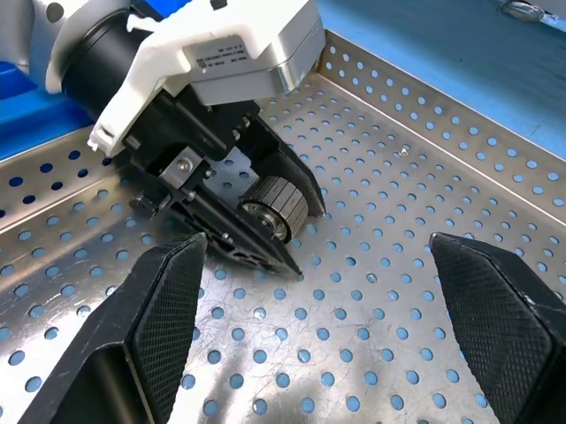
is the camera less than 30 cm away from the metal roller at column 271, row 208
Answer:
Yes
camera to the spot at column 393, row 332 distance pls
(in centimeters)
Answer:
17.9 cm
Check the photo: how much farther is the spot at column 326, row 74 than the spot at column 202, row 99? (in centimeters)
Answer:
19.7 cm
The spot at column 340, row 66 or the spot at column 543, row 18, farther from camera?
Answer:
The spot at column 543, row 18
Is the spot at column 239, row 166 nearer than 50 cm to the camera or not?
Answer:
Yes
